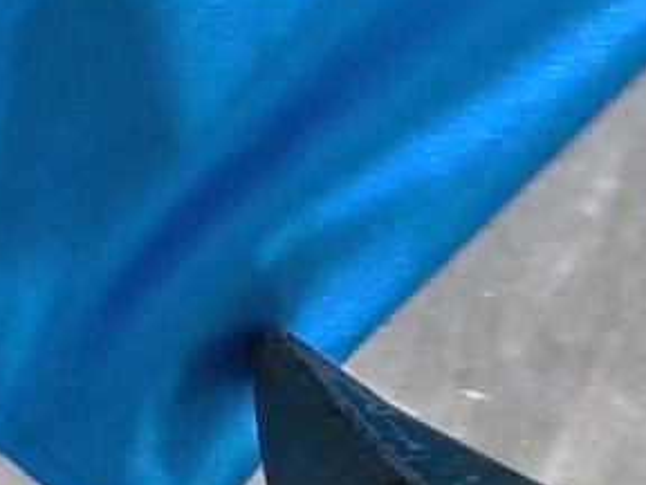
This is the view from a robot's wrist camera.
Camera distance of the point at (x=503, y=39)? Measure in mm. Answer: 141
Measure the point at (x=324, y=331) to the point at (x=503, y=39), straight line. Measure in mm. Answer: 50
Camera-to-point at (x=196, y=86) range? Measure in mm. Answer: 133
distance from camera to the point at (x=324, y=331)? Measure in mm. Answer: 156
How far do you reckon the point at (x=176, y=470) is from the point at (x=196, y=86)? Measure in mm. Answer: 64
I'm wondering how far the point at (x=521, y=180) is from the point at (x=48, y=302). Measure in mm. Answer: 74
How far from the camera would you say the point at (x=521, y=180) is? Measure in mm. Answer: 157
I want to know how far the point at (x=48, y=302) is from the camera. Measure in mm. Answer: 140
